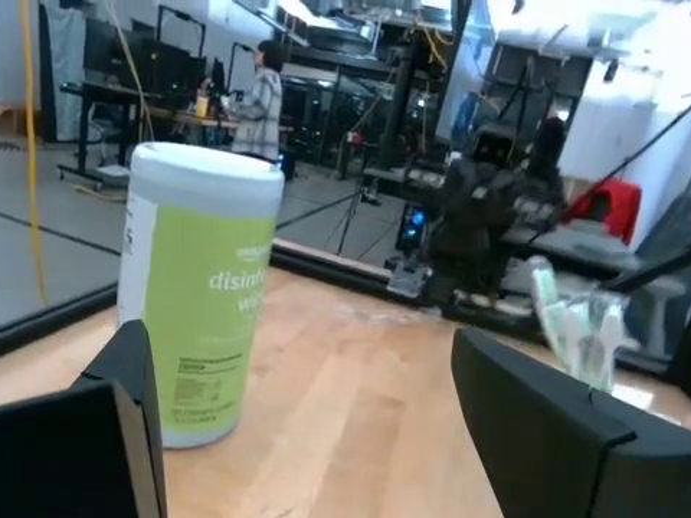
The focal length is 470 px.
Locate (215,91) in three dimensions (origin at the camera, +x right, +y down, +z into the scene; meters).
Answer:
(-1.429, -1.832, 5.020)

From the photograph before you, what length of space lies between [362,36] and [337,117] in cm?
81.4

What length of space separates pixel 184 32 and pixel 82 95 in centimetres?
126.4

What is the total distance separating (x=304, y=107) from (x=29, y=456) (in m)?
5.25

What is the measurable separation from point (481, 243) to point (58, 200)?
14.186 feet

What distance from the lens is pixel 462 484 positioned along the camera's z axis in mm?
397

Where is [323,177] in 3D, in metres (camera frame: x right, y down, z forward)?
(-0.250, -0.877, 5.054)

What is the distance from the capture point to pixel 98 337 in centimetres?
47.2

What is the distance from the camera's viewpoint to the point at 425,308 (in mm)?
787

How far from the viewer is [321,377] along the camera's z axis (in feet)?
1.66

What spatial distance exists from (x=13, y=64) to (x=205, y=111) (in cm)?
247.2

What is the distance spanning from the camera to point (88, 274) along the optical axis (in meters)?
2.74

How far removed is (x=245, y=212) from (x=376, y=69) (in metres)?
4.82

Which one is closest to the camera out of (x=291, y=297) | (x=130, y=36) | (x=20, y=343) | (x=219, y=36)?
(x=20, y=343)

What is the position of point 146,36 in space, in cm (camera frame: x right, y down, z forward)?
(-205.9, -229.4, 467.7)

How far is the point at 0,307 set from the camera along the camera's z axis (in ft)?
7.07

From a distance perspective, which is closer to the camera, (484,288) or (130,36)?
(484,288)

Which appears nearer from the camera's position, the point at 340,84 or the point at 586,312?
the point at 586,312

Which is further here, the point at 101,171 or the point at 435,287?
the point at 101,171

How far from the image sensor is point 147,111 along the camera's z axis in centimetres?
486.8

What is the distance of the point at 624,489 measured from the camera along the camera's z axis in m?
0.06

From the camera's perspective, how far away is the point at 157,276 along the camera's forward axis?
0.31m

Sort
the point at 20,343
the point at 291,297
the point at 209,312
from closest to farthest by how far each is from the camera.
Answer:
the point at 209,312, the point at 20,343, the point at 291,297
